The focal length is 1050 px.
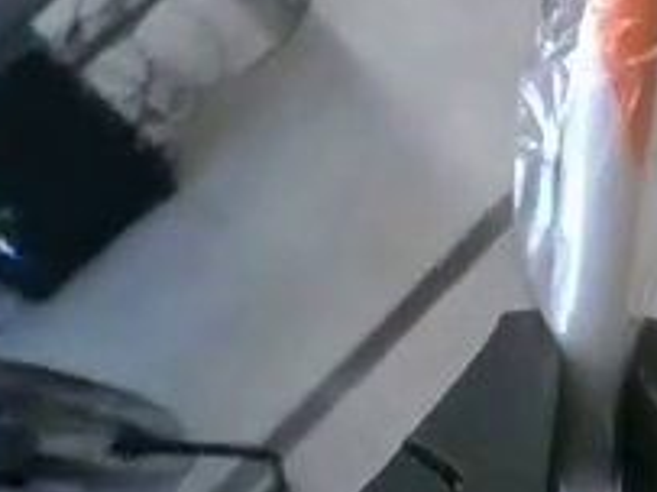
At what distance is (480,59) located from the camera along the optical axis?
2.253m

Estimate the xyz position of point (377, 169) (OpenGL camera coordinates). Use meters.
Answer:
(0.108, 0.160, -2.205)

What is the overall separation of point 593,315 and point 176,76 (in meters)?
2.987

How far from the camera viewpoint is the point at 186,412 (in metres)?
2.050

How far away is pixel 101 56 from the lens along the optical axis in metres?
2.879

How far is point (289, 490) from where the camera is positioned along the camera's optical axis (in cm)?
172.1

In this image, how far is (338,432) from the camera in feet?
5.719

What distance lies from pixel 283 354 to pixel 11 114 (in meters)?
0.960

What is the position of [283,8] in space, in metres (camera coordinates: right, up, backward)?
(-0.122, 0.694, -3.084)

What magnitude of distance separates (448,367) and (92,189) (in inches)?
49.86

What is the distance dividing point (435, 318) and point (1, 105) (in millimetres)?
1235

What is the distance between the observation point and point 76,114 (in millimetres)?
2545

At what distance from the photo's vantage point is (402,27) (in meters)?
2.571

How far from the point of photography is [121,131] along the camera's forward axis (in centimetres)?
260.7

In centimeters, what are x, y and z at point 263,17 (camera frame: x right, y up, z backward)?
(-18.0, 67.5, -313.9)

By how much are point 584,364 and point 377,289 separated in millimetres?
1846

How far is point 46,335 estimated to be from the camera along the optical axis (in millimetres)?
2598
